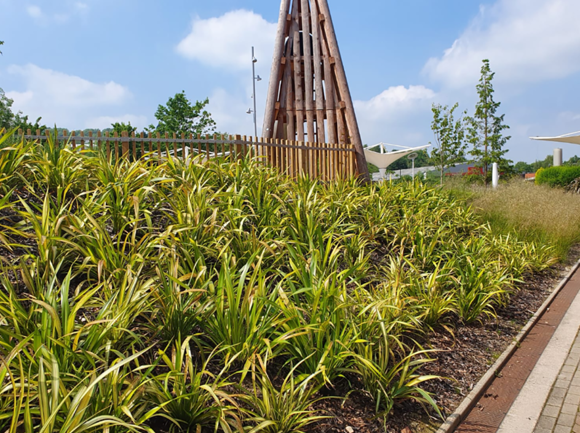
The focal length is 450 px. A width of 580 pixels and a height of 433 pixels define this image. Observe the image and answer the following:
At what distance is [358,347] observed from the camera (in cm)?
324

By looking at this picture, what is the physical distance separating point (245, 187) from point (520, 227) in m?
6.59

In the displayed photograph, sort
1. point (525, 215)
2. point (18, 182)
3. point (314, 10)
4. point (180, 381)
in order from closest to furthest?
point (180, 381)
point (18, 182)
point (525, 215)
point (314, 10)

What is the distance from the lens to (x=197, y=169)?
5.57 m

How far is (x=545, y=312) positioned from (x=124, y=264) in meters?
5.28

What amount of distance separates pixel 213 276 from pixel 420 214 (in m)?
4.24

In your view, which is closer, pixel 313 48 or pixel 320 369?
pixel 320 369

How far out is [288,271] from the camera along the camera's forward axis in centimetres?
426

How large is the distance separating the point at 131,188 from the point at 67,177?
653mm

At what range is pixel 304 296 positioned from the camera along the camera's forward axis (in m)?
3.89

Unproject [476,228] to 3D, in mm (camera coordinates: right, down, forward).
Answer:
(3234, 213, 7699)

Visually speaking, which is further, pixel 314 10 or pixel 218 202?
pixel 314 10

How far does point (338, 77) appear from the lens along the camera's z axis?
11.5 metres

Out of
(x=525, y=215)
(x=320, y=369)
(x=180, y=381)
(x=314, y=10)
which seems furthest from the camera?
(x=314, y=10)

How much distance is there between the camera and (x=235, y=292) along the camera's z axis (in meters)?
3.47

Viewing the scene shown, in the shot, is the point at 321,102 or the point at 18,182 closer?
the point at 18,182

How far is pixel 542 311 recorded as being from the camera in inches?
228

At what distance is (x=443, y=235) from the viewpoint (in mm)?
6639

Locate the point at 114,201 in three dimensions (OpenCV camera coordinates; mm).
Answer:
(-1757, -153, 4447)

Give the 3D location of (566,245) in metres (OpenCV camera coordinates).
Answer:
(5.73, 0.61, 9.21)

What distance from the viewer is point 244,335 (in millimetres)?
3040

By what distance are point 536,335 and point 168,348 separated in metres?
4.14

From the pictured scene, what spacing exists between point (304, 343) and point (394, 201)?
493 cm
